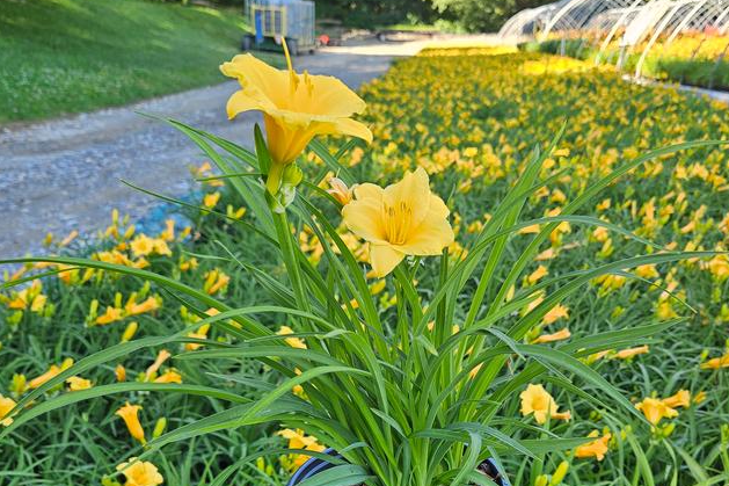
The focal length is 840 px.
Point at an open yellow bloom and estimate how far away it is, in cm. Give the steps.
Pixel: (292, 108)
Edges: (220, 69), (371, 139)
Span in the image = sqrt((371 - 220)^2 + (139 - 69)^2) = 166 px
Physical span ≈ 11.9 cm
Distance from the camera = focal length * physical span / span in the image = 840 * 11.9 / 166 = 60.2 cm
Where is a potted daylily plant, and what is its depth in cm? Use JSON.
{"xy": [386, 385], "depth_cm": 74.2}
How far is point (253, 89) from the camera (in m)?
0.57
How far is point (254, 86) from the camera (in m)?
0.58
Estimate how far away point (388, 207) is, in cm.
66.8
